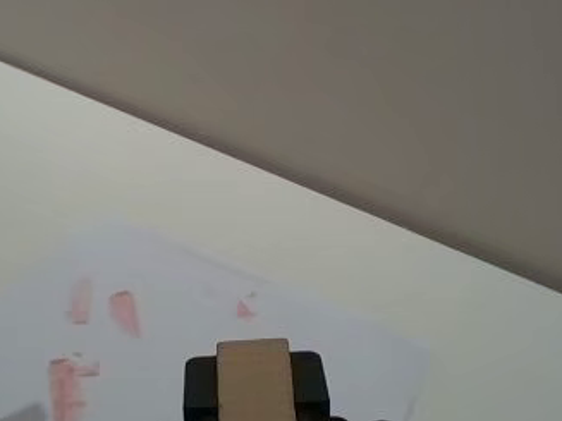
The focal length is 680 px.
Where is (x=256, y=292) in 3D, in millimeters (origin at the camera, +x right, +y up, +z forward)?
(-13, -43, 357)

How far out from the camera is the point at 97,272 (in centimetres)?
35.6

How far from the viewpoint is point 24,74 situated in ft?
1.652

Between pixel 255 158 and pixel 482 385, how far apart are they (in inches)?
7.89

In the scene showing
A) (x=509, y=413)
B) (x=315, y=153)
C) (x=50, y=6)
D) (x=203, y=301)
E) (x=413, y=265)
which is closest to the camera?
(x=509, y=413)

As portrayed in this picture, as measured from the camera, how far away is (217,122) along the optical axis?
444mm

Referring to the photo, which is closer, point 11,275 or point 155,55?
point 11,275

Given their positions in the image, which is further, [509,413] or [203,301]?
[203,301]

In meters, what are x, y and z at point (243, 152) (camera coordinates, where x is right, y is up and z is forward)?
(-0.025, 0.039, 0.447)

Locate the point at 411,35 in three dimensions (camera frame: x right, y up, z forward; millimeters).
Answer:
(65, 88, 344)

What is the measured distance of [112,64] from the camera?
1.529 feet

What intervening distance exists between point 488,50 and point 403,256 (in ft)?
0.405

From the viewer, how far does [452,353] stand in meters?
0.337

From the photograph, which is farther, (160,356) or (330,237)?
(330,237)

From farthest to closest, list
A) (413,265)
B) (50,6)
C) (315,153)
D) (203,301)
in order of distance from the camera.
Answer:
1. (50,6)
2. (315,153)
3. (413,265)
4. (203,301)

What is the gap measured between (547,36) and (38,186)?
290 mm

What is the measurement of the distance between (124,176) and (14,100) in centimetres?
12.3

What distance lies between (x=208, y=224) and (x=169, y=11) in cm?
13.6

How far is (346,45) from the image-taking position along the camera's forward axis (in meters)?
0.366

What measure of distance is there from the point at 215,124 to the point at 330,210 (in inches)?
3.84

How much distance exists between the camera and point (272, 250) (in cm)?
38.4

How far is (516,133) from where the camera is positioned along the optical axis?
1.131 ft

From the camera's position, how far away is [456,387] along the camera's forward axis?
0.322m
